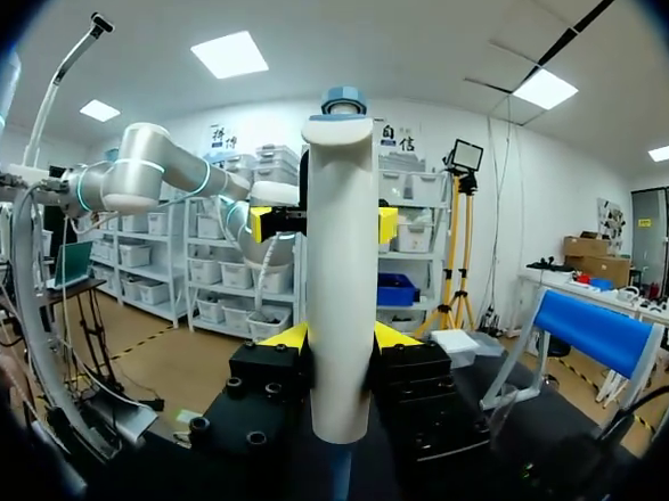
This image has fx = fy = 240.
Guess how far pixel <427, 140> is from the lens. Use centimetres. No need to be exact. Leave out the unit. 224
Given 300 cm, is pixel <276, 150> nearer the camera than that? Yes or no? yes
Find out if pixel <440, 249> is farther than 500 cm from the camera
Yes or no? no
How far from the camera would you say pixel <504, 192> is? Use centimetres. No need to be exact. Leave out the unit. 221
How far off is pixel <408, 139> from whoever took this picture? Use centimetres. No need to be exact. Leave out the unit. 226
